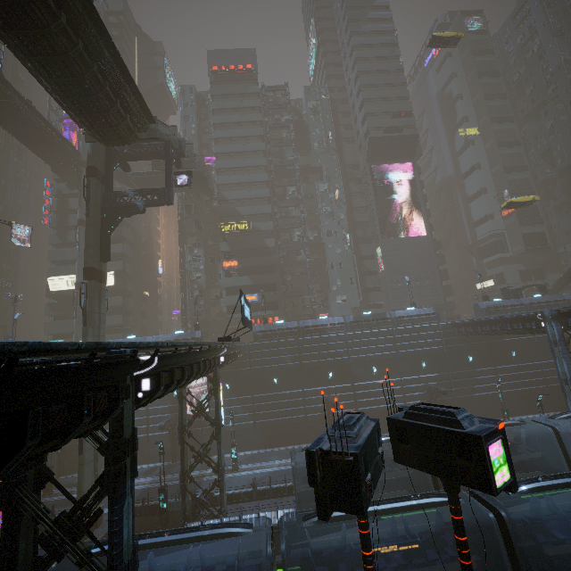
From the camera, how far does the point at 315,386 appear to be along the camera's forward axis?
3431 centimetres

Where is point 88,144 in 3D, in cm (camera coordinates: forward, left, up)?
(2497, 1721, 1229)

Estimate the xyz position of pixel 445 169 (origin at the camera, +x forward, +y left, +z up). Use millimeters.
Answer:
(73438, -41194, 29949)

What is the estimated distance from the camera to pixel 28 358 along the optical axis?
340 inches

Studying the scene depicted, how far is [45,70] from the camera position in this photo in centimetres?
1602

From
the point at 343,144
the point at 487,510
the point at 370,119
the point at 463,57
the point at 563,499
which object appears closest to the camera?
the point at 487,510

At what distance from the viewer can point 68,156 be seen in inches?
1633

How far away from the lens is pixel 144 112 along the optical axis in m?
21.9

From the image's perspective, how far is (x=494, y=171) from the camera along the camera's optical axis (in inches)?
2440

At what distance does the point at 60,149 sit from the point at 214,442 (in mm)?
44307

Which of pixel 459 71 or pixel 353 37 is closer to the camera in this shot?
pixel 353 37

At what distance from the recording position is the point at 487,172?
207ft

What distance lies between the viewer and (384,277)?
49094 mm

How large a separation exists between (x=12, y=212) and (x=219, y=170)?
46.4 meters

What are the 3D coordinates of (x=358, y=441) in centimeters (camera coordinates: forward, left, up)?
(679, -173, -370)

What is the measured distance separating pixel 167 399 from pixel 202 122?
162 ft

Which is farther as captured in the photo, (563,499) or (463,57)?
(463,57)

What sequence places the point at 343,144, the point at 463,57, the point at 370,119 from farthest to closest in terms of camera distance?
1. the point at 463,57
2. the point at 343,144
3. the point at 370,119

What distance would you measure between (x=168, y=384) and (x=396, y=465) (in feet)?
51.7

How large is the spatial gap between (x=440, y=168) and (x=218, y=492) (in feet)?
278

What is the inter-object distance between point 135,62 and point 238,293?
183 feet

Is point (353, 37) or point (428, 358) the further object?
point (353, 37)

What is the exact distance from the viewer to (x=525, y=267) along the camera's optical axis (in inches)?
2322
